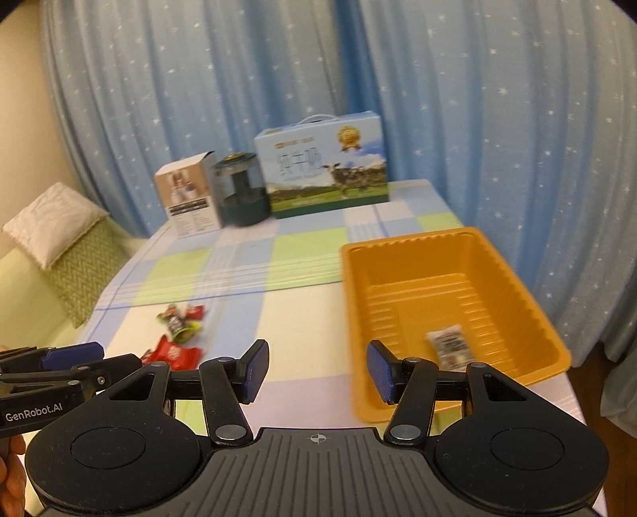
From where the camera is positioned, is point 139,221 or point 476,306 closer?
point 476,306

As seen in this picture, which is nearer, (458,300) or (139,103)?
(458,300)

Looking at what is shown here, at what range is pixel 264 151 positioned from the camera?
0.608m

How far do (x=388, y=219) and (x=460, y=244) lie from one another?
0.211m

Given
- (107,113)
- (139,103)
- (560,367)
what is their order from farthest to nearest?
(107,113) → (139,103) → (560,367)

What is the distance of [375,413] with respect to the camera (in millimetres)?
223

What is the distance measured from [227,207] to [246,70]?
47.1 cm

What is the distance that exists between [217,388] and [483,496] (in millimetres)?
71

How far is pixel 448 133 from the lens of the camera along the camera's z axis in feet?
2.262

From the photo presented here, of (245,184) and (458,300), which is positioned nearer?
(458,300)

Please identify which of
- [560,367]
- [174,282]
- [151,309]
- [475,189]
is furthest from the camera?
[475,189]

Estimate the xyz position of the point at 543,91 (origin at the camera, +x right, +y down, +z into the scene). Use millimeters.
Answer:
(613, -498, 517)

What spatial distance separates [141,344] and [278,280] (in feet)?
0.861

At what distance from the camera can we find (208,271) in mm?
570

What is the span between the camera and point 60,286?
0.945 metres

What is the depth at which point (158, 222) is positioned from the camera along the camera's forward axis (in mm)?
1300

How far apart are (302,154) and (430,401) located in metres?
0.619

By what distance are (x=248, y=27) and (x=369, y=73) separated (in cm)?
39.9

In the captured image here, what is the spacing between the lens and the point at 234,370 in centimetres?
9.9

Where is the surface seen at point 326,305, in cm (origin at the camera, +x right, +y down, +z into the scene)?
(1.4, 4.4, 43.6)

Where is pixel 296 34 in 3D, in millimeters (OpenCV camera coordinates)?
(-52, -612, 578)

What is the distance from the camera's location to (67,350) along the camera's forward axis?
0.168 meters

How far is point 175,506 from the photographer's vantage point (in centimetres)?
3.4
